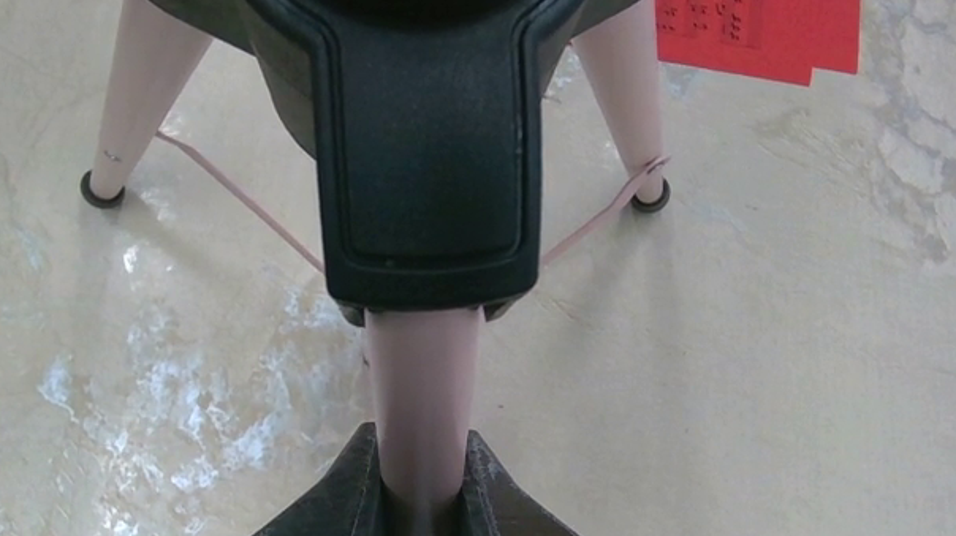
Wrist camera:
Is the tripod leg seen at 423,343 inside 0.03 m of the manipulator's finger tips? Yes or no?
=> No
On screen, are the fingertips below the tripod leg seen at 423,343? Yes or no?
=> Yes
